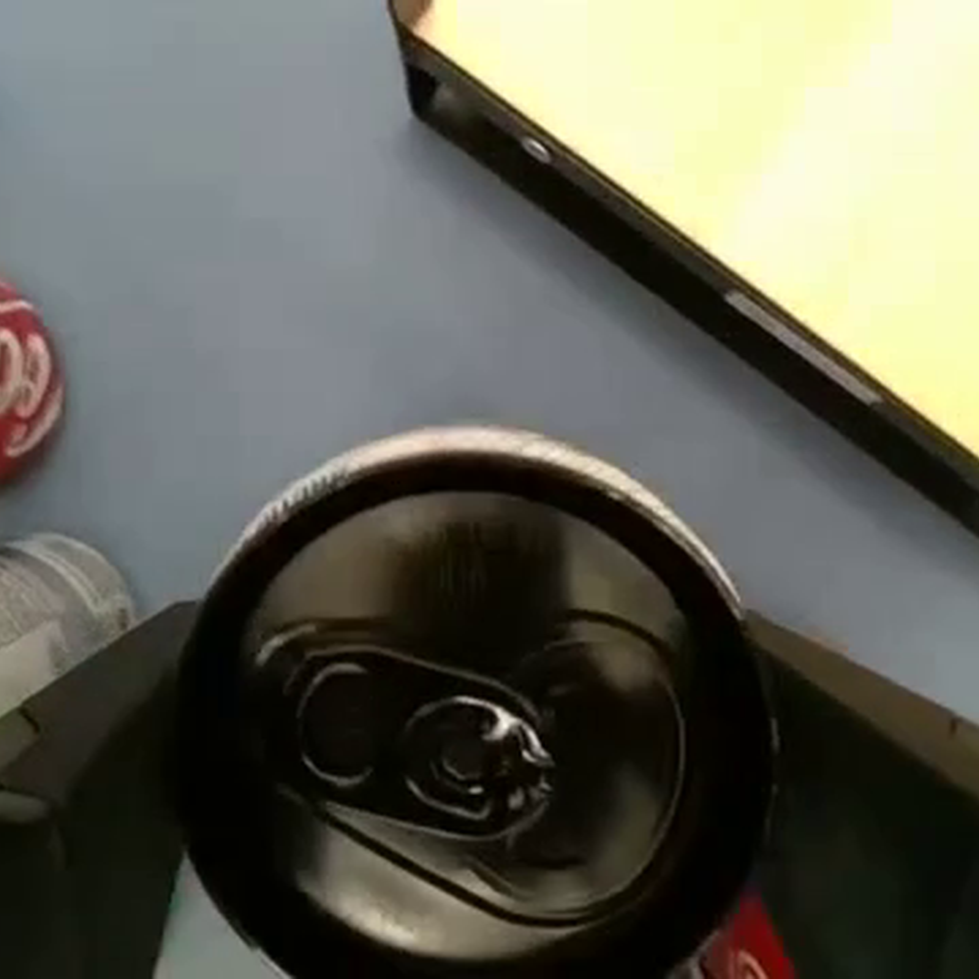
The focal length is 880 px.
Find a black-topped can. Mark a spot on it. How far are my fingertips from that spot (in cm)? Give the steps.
Where the fingertips would meet: at (465, 644), depth ≈ 10.9 cm
Black-topped can: at (474, 746), depth ≈ 7.9 cm
Forward = object depth - fingertip depth = 7.9 - 10.9 = -3.0 cm
Right of the fingertips ≈ -0.2 cm
Down from the fingertips ≈ 0.4 cm
Distance = sqrt(forward^2 + right^2 + down^2) = sqrt((-3.0)^2 + (-0.2)^2 + 0.4^2) = 3.0 cm
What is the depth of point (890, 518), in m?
0.217
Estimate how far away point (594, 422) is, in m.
0.225
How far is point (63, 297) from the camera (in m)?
0.240
